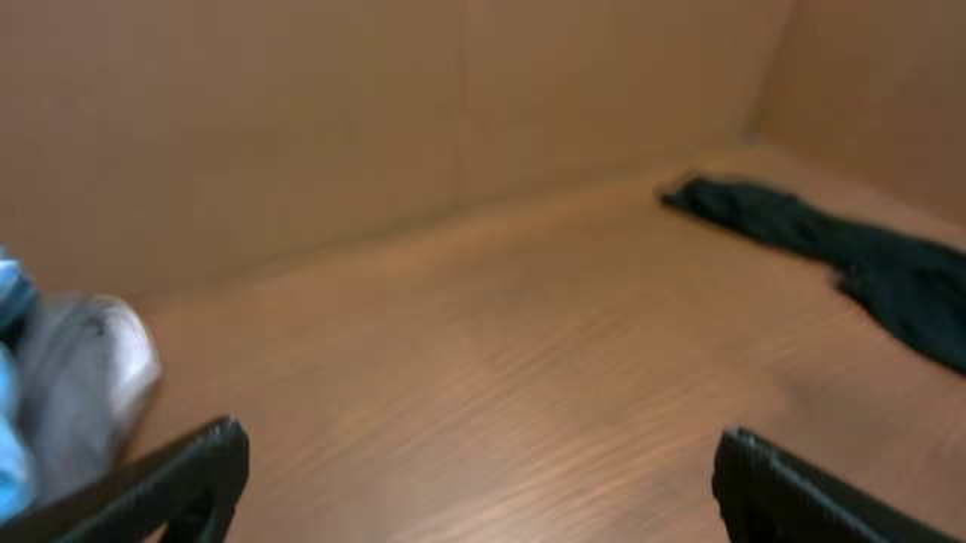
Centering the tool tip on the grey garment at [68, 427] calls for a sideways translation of 0.293 metres left.
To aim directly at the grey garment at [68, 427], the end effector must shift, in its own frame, down.
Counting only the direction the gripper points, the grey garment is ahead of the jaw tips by 0.187 metres.
